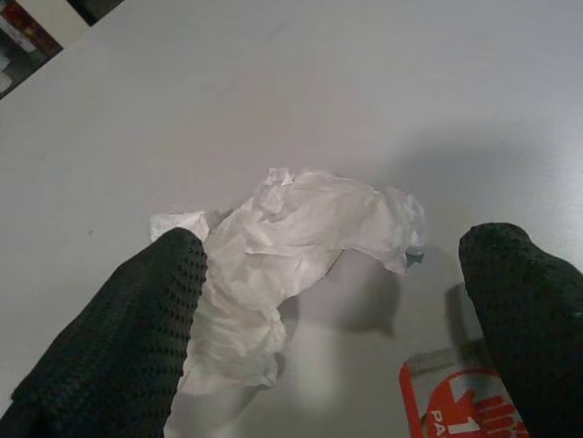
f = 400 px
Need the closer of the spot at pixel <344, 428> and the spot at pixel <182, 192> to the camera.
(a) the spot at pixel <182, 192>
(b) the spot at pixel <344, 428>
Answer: b
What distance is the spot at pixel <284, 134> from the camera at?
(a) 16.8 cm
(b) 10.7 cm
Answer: a
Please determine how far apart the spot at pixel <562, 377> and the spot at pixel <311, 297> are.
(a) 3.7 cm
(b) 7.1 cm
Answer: b
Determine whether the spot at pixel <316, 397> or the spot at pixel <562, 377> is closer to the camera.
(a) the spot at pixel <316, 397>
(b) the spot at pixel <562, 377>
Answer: b
